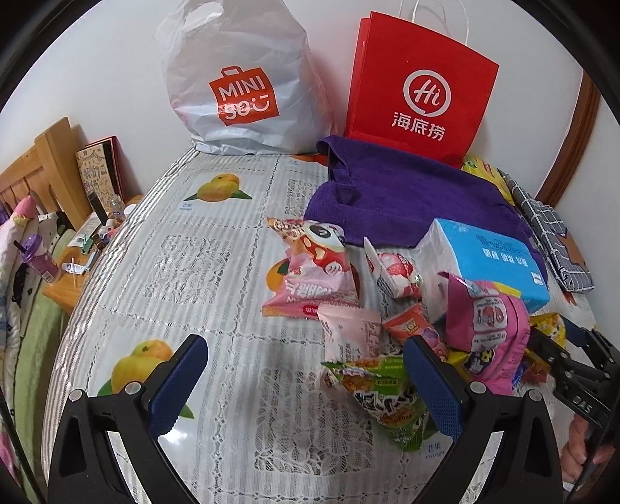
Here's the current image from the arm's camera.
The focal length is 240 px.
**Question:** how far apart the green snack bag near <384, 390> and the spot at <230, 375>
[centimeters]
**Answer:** roughly 10.3cm

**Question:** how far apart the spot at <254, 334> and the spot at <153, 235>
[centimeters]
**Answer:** roughly 16.5cm

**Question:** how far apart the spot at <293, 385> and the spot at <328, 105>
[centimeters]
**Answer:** roughly 40.0cm

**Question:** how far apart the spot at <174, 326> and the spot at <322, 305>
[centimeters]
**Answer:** roughly 12.0cm

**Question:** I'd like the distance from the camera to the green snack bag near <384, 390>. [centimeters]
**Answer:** roughly 11.1cm

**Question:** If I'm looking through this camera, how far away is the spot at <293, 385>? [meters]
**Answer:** roughly 0.153m

